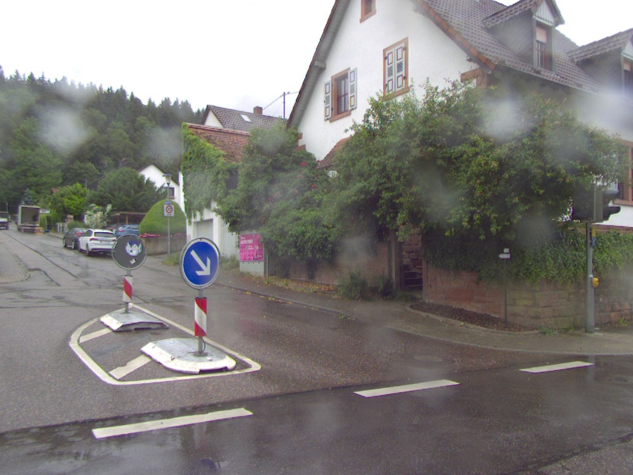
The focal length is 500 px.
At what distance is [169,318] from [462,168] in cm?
680

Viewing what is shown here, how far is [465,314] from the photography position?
11539mm

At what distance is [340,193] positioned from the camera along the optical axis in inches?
446

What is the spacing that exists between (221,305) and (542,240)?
758 centimetres

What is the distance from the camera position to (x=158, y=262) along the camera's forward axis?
21.0 feet

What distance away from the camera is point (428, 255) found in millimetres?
12791

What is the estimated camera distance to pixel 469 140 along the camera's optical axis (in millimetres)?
10778

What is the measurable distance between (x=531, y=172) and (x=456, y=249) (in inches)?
110

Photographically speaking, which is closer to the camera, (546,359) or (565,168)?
(565,168)

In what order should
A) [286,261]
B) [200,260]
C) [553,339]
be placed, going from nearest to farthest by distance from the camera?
[200,260] → [553,339] → [286,261]

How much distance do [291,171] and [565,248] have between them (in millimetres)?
9726

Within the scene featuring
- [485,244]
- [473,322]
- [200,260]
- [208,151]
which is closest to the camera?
[200,260]

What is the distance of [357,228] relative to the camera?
584 inches

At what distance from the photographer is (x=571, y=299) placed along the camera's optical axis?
38.4 feet

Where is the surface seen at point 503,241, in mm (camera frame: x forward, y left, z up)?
(11412, -4099, -89)

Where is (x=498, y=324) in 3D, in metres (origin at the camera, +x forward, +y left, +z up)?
(10.75, -3.78, -1.76)

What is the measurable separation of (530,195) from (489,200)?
2.62 feet

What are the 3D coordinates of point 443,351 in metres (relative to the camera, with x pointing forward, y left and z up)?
(12.27, -3.04, -2.65)

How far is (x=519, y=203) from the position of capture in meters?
9.91

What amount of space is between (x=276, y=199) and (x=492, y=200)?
359 inches

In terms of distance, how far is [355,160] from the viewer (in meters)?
11.9

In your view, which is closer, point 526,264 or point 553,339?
point 553,339

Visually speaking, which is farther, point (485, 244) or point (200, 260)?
point (485, 244)
